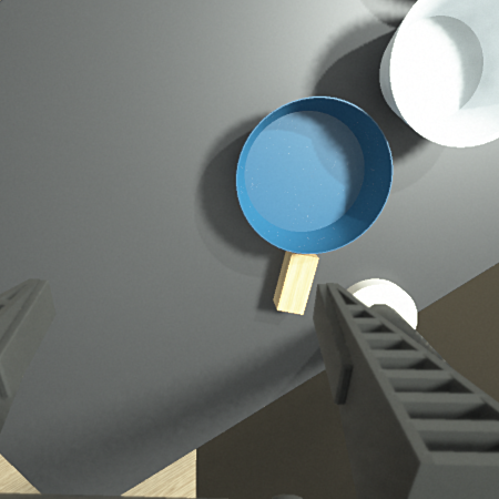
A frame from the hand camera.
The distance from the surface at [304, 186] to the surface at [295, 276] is 94 mm.
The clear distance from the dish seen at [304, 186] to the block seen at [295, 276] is 9 mm.
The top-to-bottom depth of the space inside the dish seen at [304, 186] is 41 mm.
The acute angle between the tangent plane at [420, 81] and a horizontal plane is 0 deg.
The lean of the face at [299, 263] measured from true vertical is 90 deg.
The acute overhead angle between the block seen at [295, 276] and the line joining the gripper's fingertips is 78 deg.
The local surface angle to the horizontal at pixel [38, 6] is 0 deg.
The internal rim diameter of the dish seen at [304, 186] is 146 mm.
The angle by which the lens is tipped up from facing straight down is 18 deg.
